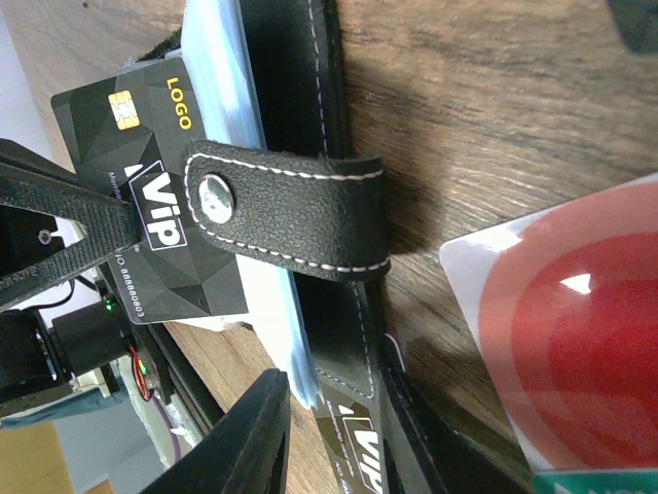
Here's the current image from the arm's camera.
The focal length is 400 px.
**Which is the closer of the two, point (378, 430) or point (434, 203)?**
point (434, 203)

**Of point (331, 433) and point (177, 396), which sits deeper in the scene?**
point (177, 396)

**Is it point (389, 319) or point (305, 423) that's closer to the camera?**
point (389, 319)

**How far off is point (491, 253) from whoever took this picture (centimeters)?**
6.5

